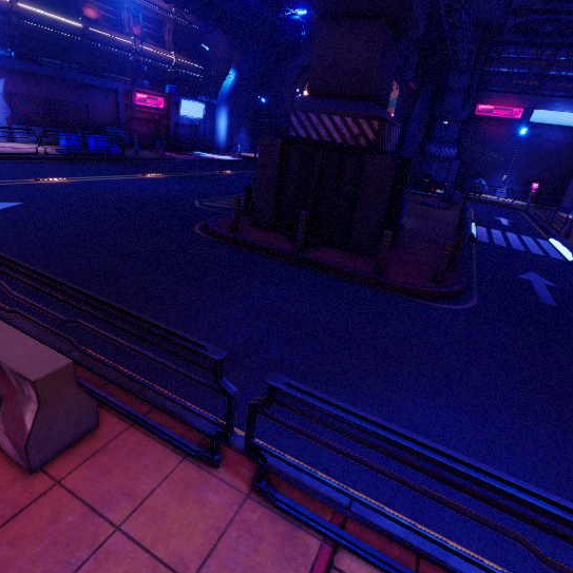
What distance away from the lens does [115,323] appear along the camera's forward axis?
10.5ft

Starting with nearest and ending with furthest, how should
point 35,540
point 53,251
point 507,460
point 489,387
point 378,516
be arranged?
point 35,540 < point 378,516 < point 507,460 < point 489,387 < point 53,251

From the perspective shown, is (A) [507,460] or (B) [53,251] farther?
(B) [53,251]

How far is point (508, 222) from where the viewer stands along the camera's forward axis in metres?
19.9

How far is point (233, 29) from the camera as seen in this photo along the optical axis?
28.7 m

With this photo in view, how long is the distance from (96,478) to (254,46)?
38079mm

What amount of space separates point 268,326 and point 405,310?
10.1 feet

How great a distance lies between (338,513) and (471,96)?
35.4m

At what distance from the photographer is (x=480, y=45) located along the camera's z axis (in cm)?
2595

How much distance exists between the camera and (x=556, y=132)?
2891 cm

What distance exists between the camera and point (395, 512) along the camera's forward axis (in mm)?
3162

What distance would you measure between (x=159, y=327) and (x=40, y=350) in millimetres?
1090

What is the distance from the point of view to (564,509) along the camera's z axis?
178 cm

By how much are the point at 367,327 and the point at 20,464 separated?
5.01 meters

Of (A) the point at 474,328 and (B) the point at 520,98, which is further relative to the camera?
(B) the point at 520,98

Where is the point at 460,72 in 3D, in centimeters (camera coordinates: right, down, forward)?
(1459, -1795, 2713)

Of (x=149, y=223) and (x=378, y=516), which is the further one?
(x=149, y=223)

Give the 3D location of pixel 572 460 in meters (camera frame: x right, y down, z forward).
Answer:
(3.41, 2.07, 3.92)

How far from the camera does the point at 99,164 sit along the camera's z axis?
1949cm

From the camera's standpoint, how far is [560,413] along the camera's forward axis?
4.66 metres

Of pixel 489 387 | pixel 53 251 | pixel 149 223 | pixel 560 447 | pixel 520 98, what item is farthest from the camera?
pixel 520 98

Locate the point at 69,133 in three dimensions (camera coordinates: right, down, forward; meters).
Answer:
(-12.37, -8.78, 19.69)

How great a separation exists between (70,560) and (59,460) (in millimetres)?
896
